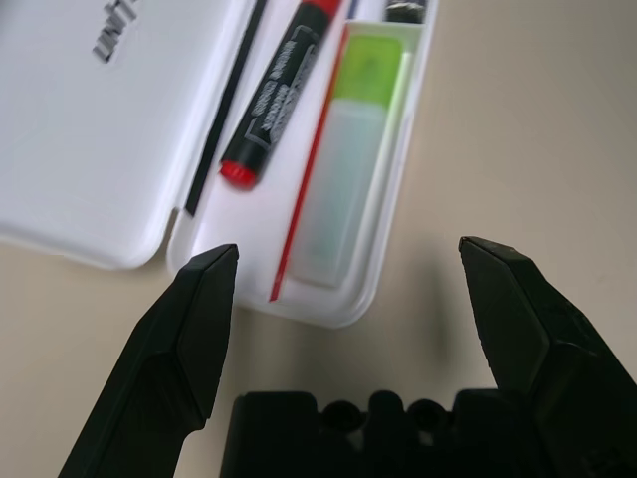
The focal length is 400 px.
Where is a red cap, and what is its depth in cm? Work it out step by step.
Location: (237, 174)
Opposite edges: (221, 167), (254, 183)
Size in pixels = √((254 − 221)² + (183 − 167)²) = 37 px
True size ≈ 1.6 cm
Depth = focal length × true size ÷ size in pixels = 400 × 1.6 ÷ 37 = 17.3 cm
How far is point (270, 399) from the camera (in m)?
0.066
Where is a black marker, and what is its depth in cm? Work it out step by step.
Location: (264, 121)
Opposite edges: (261, 79), (298, 98)
Size in pixels = √((298 − 261)² + (98 − 79)²) = 42 px
True size ≈ 1.8 cm
Depth = focal length × true size ÷ size in pixels = 400 × 1.8 ÷ 42 = 17.1 cm
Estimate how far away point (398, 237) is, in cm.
16.6
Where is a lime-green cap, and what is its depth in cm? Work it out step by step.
Location: (370, 65)
Opposite edges: (341, 63), (396, 74)
Size in pixels = √((396 − 341)² + (74 − 63)²) = 56 px
True size ≈ 2.5 cm
Depth = focal length × true size ÷ size in pixels = 400 × 2.5 ÷ 56 = 17.9 cm
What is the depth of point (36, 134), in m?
0.129
